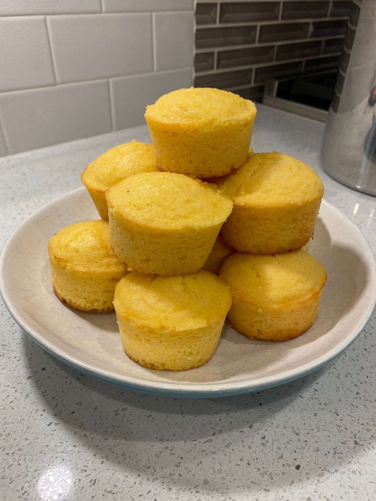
The distance of the stack of muffins located at (194,235) from the cornbread muffin located at (165,221) is about 18 mm.
From the lens, the cornbread muffin located at (165,221) is about 317 mm away.
The z-distance from the camera to the stack of muffins is 319 mm.
The point at (197,411) lies at a distance from the point at (195,371) of about 22 mm.
For the point at (375,105) versus the point at (195,371), the deeper object is the point at (375,105).
